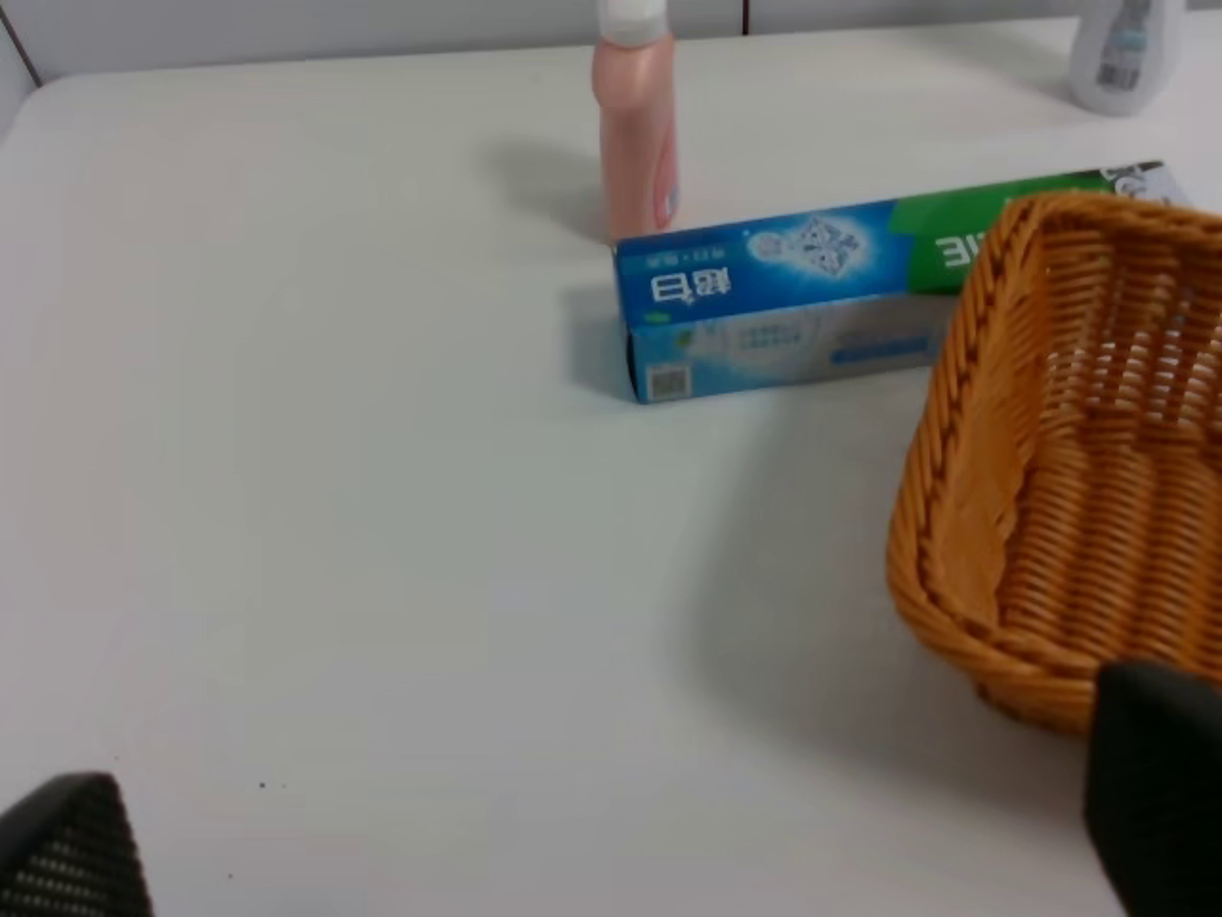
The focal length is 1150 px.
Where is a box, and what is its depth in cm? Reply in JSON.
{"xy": [841, 287], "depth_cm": 45.0}
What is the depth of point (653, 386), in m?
0.47
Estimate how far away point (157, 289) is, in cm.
52.8
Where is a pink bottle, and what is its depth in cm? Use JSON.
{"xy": [634, 125], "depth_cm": 49.2}
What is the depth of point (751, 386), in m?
0.48
